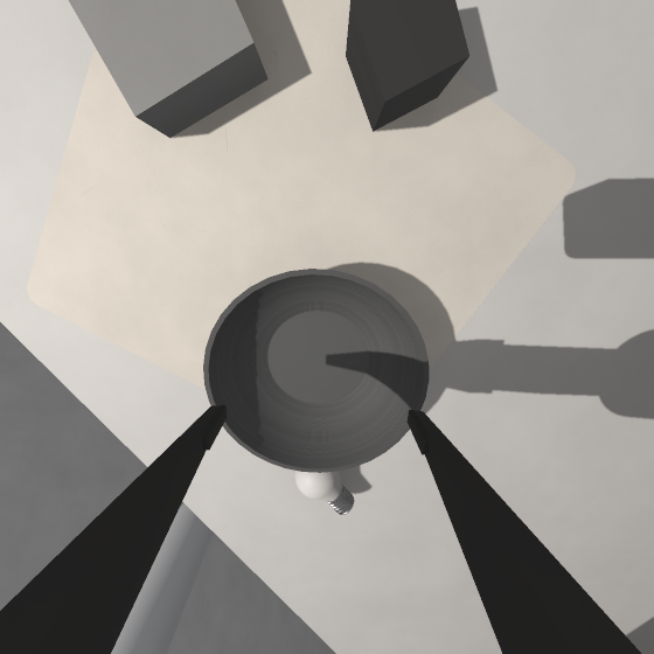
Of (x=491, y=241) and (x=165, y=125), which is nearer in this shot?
(x=165, y=125)

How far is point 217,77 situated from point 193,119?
0.031 m

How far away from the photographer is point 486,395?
0.693ft

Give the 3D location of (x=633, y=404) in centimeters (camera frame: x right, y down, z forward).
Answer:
(22.6, 5.7, 21.2)

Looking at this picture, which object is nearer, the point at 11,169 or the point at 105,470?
the point at 11,169

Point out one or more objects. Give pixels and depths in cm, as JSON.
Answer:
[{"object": "cube", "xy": [403, 54], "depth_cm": 12.0}, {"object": "block", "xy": [173, 56], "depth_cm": 12.7}, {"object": "bulb", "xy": [326, 489], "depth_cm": 19.9}, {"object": "bowl", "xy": [315, 370], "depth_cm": 20.2}]

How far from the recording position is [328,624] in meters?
0.291

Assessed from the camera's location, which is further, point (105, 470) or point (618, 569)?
point (105, 470)

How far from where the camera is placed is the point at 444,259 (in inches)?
7.18

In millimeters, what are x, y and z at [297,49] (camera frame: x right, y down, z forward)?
(-16, -145, 151)

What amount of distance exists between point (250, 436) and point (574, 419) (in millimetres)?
237

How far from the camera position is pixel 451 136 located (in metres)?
0.162

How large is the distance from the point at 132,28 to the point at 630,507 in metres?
0.454

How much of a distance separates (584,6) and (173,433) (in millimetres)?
357

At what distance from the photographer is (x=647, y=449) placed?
0.224 m

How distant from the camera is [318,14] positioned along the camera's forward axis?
14.6 centimetres

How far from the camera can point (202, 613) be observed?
1.765 feet

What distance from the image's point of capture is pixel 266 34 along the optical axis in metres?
0.149
